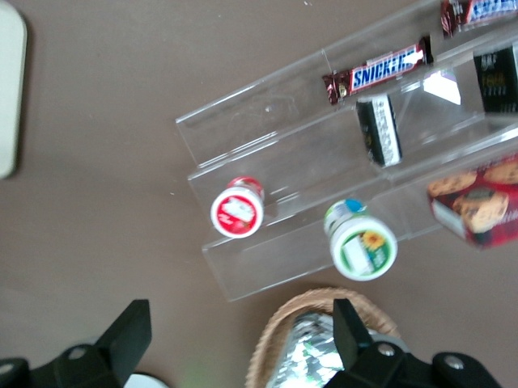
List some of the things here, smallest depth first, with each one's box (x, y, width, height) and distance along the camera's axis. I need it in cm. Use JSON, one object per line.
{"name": "red cookie box", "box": [427, 153, 91, 94], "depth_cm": 26.1}
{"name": "white green lidded container", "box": [324, 199, 73, 82], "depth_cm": 27.0}
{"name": "small black box", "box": [473, 46, 45, 67], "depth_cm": 32.6}
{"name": "Snickers candy bar", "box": [356, 95, 45, 72], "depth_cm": 33.2}
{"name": "white plastic object", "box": [210, 177, 54, 61], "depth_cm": 33.3}
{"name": "Snickers candy bar", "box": [322, 36, 111, 68], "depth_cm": 41.7}
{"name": "white plastic object", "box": [0, 0, 27, 179], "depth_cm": 45.9}
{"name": "silver foil package", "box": [266, 313, 77, 75], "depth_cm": 50.8}
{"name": "round wicker basket", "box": [245, 288, 155, 100], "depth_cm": 53.2}

